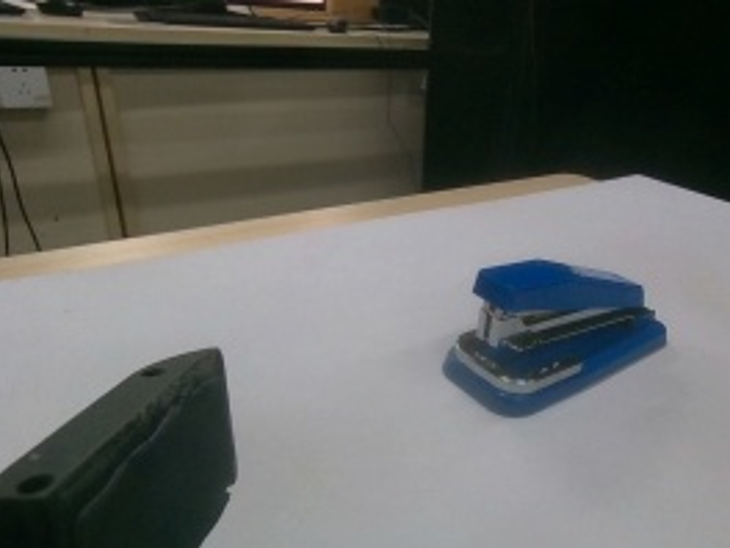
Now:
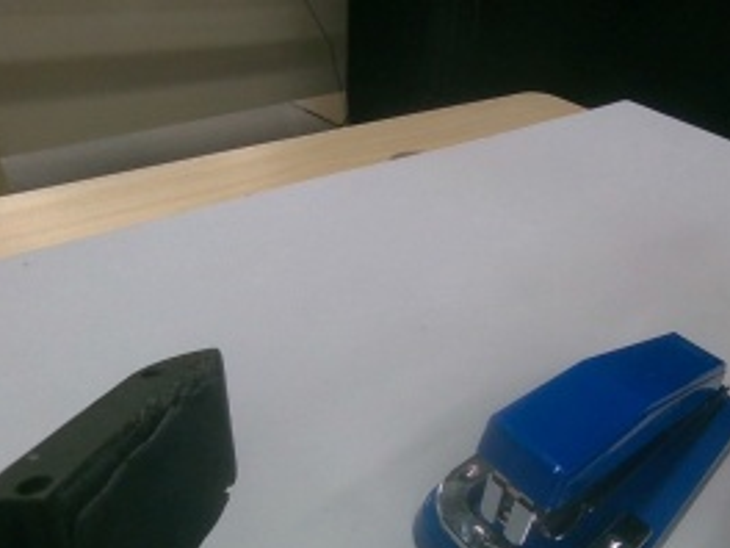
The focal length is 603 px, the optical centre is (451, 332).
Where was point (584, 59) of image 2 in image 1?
[620, 156]
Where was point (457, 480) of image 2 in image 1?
[468, 335]
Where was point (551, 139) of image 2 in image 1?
[569, 198]
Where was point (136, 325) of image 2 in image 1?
[285, 279]
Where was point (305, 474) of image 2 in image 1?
[382, 342]
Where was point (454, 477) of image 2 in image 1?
[467, 334]
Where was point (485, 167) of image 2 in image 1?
[515, 213]
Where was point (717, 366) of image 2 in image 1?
[633, 287]
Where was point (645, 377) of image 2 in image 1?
[574, 274]
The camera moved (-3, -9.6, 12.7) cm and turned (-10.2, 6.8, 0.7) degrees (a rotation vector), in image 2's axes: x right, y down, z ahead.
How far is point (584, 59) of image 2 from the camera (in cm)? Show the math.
Same point in image 1: (620, 156)
Lens distortion: small
Without the rotation = (620, 156) rotated by (10.2, -6.8, -0.7) degrees = (551, 36)
Parallax in x = 551 − 584 = -33 px
Pixels from centre = 551 − 451 = 100 px
Depth = (focal length × move right − pixels from centre × move ahead) ÷ parallax = (603 × (-3) − 100 × 12.7) ÷ (-33) = (-1809 − 1270) ÷ (-33) = -3079 ÷ (-33) = 93.3 cm
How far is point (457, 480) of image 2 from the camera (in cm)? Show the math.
Same point in image 1: (468, 335)
Lens distortion: small
Without the rotation = (468, 335) rotated by (10.2, -6.8, -0.7) degrees = (395, 227)
Parallax in y = 227 − 480 = -253 px
Pixels from centre = 227 − 332 = -105 px
Depth = (focal length × move down − pixels from centre × move ahead) ÷ parallax = (603 × (-9.6) − (-105) × 12.7) ÷ (-253) = (-5788.8 − (-1333.5)) ÷ (-253) = -4455.3 ÷ (-253) = 17.6 cm
